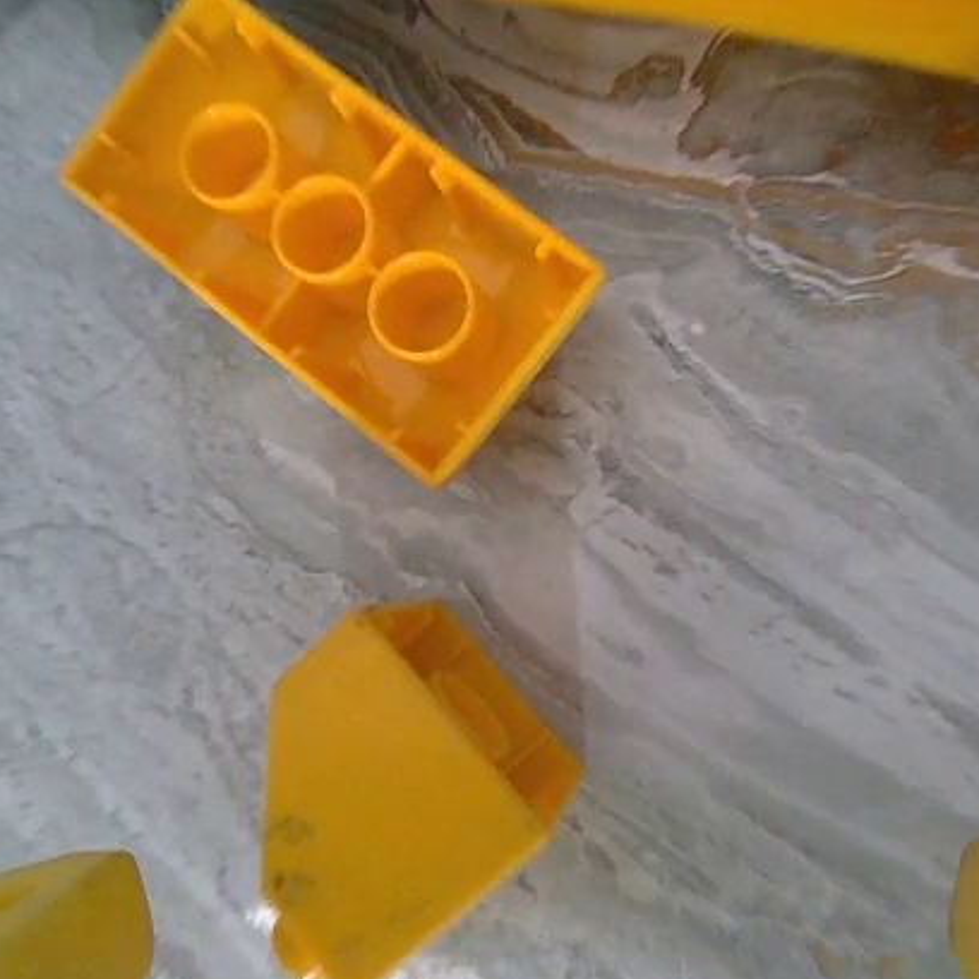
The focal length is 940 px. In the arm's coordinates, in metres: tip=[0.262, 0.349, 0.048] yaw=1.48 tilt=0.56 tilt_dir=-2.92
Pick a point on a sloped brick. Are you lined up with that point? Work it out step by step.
Sloped brick: at (399, 788)
Going straight down, the gripper lands at: (595, 822)
Offset right in the image ≈ -0.016 m
Offset up in the image ≈ 0.010 m
Image right, in the arm's axes = (cos(yaw), sin(yaw)) = (cos(1.48), sin(1.48)) = (0.091, 0.996)
Image up, in the arm's axes = (-sin(yaw), cos(yaw)) = (-0.996, 0.091)
Move = offset right × image right + offset up × image up = -0.016 × (0.091, 0.996) + 0.010 × (-0.996, 0.091) = (-0.011, -0.015) m
Target = tip + move = (0.262, 0.349) + (-0.011, -0.015) = (0.251, 0.334) m
Length of the move = √((-0.011)² + (-0.015)²) = 0.019 m
Lined up (within 0.02 m)? 0.019 < 0.02, so yes
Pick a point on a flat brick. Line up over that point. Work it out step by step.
Flat brick: at (334, 260)
Going straight down, the gripper lands at: (595, 822)
Offset right in the image ≈ -0.028 m
Offset up in the image ≈ 0.072 m
Image right, in the arm's axes = (cos(yaw), sin(yaw)) = (cos(1.48), sin(1.48)) = (0.091, 0.996)
Image up, in the arm's axes = (-sin(yaw), cos(yaw)) = (-0.996, 0.091)
Move = offset right × image right + offset up × image up = -0.028 × (0.091, 0.996) + 0.072 × (-0.996, 0.091) = (-0.074, -0.021) m
Target = tip + move = (0.262, 0.349) + (-0.074, -0.021) = (0.188, 0.328) m
Length of the move = √((-0.074)² + (-0.021)²) = 0.077 m
Already lined up (within 0.02 m)? 0.077 ≥ 0.02, so no
